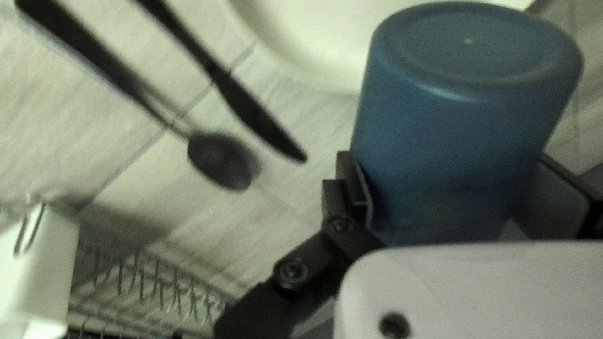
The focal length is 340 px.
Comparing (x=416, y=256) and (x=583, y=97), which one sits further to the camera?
(x=583, y=97)

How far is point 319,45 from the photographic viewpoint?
246 mm

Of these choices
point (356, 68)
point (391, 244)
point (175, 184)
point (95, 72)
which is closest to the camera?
point (391, 244)

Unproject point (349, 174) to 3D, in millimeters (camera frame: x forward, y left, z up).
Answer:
(132, -20, -3)

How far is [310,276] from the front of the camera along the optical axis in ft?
0.329

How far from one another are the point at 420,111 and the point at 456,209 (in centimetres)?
4.0

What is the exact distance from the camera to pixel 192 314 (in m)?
0.471

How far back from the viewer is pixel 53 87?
221 millimetres

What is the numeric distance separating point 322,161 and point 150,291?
262 mm

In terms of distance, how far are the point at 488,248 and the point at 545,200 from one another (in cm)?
7.0

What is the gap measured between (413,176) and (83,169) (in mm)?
259

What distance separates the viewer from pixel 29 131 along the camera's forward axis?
0.778ft

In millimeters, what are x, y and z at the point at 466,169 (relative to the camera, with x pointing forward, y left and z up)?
(108, -54, -1)

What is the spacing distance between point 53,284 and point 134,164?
3.98 inches

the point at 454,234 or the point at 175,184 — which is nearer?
the point at 454,234

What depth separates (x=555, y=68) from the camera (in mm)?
95

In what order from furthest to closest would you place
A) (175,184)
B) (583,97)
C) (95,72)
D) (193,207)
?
(583,97) > (193,207) > (175,184) > (95,72)

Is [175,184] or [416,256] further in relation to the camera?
[175,184]

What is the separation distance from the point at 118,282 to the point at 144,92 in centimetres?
22.3

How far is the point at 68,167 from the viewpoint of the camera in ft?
0.867

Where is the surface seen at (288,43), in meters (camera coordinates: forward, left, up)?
(0.232, 0.006, 0.085)

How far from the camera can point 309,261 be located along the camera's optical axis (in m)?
0.105

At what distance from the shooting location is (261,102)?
0.270 metres
